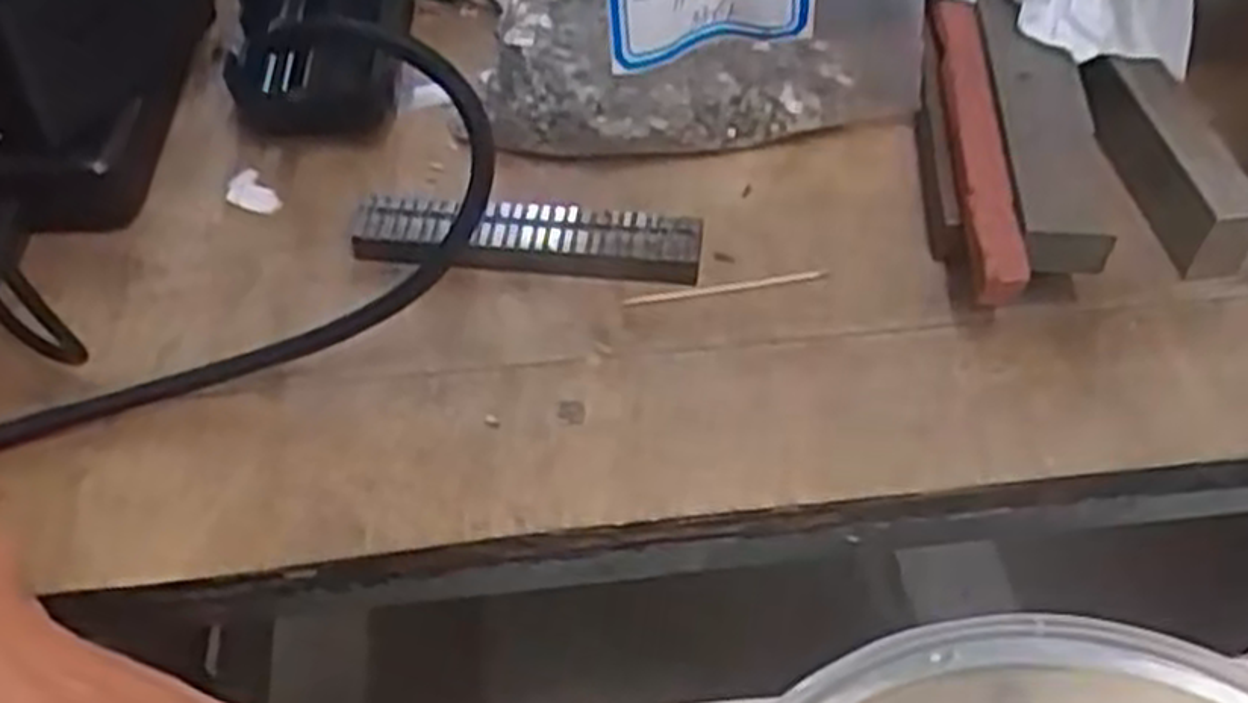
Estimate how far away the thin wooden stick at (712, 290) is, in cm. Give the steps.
Edges: (621, 303), (827, 274)
True span ≈ 5.9 cm
Span in the image = √((827 - 621)² + (303 - 274)²) = 208 px
Focal length ≈ 1170 px
Depth = focal length × true span / span in the image = 1170 × 5.9 / 208 = 33.2 cm
